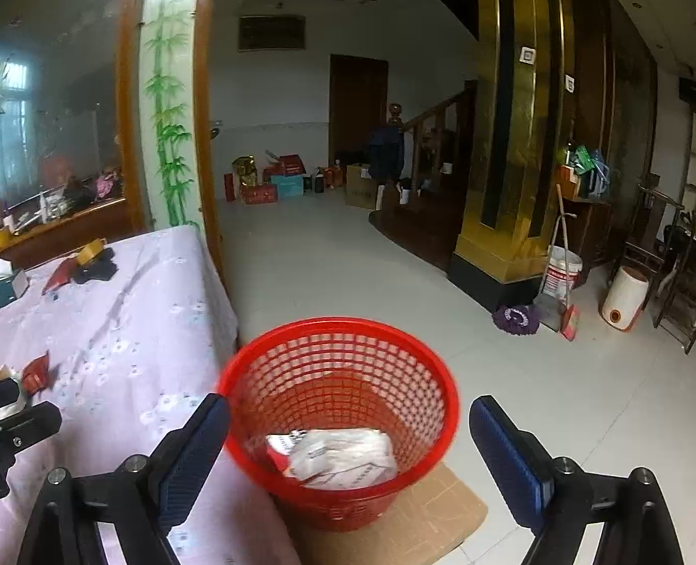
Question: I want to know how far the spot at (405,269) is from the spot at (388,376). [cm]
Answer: I get 197.8 cm.

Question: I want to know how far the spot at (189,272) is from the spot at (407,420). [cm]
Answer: I get 43.0 cm.

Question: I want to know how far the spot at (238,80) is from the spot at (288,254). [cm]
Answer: I get 289.7 cm.

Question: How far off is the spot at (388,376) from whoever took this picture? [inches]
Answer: Roughly 13.4 in.

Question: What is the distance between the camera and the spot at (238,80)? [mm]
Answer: I'd say 3480 mm.

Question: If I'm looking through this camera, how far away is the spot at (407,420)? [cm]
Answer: Maybe 32.0 cm.

